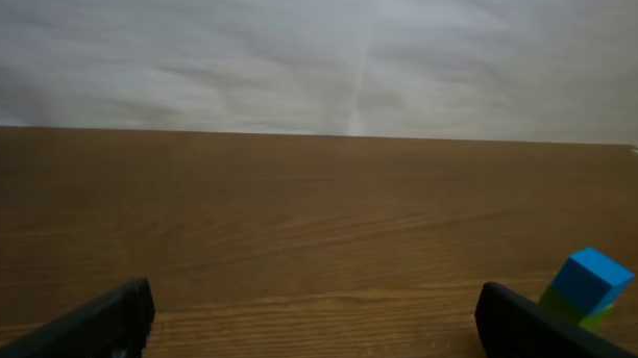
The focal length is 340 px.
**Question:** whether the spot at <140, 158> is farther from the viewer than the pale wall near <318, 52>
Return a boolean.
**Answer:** False

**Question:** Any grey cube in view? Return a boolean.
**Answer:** False

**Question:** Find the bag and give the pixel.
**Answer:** I don't see any bag in this image.

